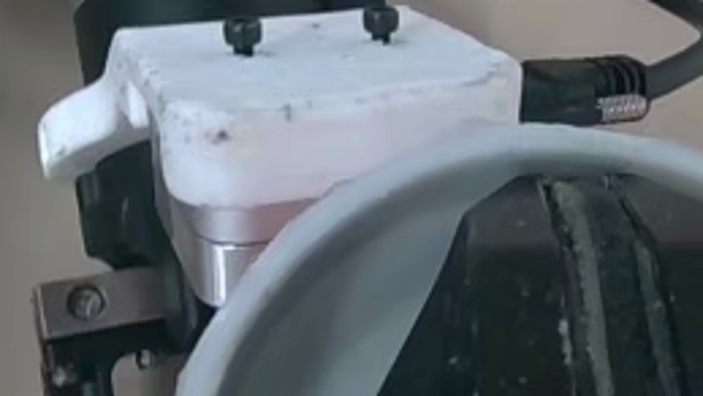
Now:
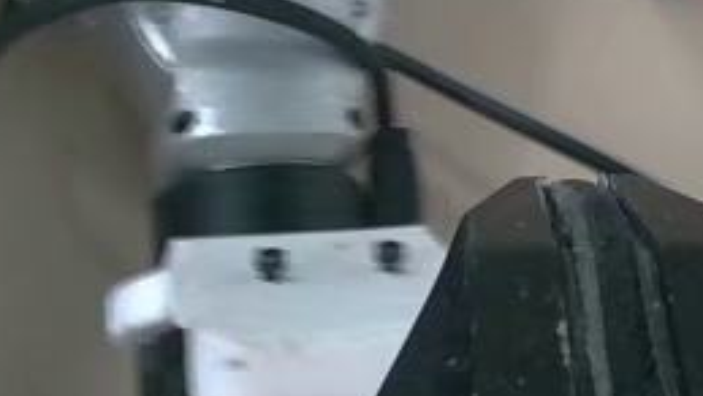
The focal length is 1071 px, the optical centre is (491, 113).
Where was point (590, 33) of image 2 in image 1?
out of view
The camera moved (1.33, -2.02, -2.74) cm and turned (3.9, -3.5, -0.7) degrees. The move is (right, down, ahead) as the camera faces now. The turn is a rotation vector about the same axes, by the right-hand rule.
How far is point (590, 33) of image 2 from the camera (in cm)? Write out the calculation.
Same point in image 1: out of view, so can't triangulate
Depth ≈ 33.1 cm
